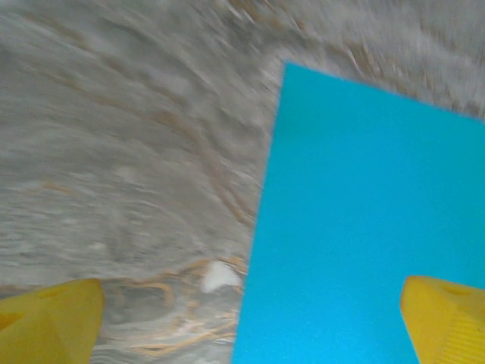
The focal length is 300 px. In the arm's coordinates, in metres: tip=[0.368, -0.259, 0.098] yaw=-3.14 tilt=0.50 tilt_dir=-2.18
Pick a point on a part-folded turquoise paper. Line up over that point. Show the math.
Part-folded turquoise paper: pixel (373, 201)
Going straight down, the gripper lands at: (209, 241)
Offset right in the picture ≈ 0.105 m
Offset up in the picture ≈ 0.020 m
Picture right, in the arm's axes = (cos(yaw), sin(yaw)) = (cos(-3.14), sin(-3.14)) = (-1.000, -0.002)
Picture up, in the arm's axes = (-sin(yaw), cos(yaw)) = (0.002, -1.000)
Move = offset right × picture right + offset up × picture up = 0.105 × (-1.000, -0.002) + 0.020 × (0.002, -1.000) = (-0.105, -0.020) m
Goal = tip + move = (0.368, -0.259) + (-0.105, -0.020) = (0.263, -0.279) m
Length of the move = √((-0.105)² + (-0.020)²) = 0.107 m
Lined up already (within 0.02 m)? 0.107 ≥ 0.02, so no
